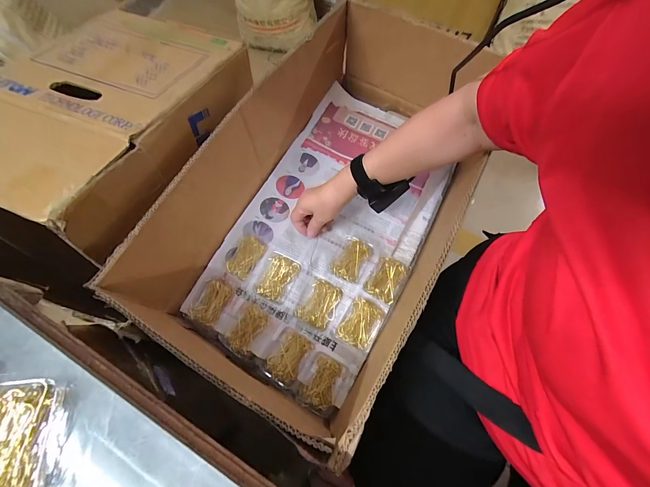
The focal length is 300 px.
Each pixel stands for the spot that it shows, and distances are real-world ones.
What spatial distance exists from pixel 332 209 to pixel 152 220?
250 millimetres

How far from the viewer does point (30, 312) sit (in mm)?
281

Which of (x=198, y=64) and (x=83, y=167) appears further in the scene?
(x=198, y=64)

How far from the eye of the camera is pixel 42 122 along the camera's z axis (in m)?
0.454

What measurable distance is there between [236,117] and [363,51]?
0.335 meters

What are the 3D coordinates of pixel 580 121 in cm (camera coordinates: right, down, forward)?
(15.4, -7.4, 17.7)

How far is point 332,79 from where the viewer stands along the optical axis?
66.7 cm

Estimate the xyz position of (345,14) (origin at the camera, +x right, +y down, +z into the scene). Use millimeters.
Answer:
(38, -413, 534)

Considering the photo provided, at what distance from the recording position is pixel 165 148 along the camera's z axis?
49.7 centimetres

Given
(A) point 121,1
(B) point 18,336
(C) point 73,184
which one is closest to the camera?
(B) point 18,336

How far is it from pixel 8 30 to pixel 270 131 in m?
0.811

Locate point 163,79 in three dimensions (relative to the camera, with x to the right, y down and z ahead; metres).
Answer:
(-0.269, -0.273, 0.504)

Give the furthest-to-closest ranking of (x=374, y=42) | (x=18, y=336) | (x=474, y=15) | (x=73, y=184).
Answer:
(x=474, y=15) > (x=374, y=42) > (x=73, y=184) > (x=18, y=336)

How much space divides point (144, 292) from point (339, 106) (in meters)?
0.517

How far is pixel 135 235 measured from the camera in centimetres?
36.2

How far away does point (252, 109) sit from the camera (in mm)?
459

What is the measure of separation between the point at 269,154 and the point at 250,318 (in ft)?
1.004

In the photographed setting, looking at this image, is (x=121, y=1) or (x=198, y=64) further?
(x=121, y=1)

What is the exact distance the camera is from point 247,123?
46.6 centimetres

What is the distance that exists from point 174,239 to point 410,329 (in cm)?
34.1

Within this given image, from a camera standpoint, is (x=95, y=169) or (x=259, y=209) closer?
(x=95, y=169)

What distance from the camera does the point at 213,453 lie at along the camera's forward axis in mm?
236

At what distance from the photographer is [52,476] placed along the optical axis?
22.2 cm
